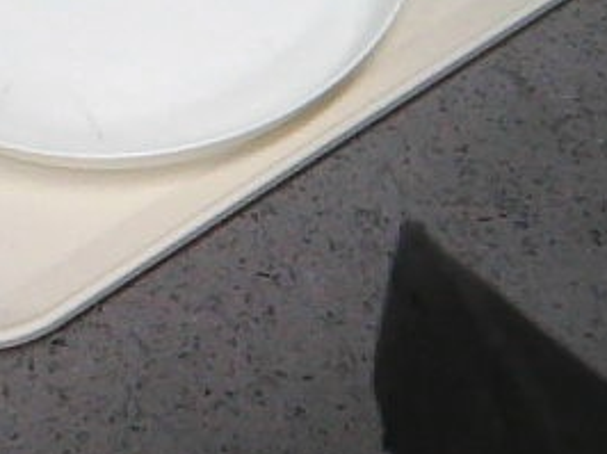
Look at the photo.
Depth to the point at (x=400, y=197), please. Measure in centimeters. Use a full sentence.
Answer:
The distance between the lens and the point at (x=400, y=197) is 30.8 cm.
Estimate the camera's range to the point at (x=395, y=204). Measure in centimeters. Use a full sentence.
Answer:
Seen from the camera, the point at (x=395, y=204) lies at a depth of 30.7 cm.
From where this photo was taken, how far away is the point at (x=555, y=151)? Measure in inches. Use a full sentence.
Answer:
Along the camera's viewing axis, the point at (x=555, y=151) is 12.6 in out.
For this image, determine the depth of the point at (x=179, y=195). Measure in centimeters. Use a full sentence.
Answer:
Seen from the camera, the point at (x=179, y=195) lies at a depth of 30.1 cm.
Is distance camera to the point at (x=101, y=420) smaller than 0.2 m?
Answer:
no
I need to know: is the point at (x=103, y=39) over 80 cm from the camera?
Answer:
no
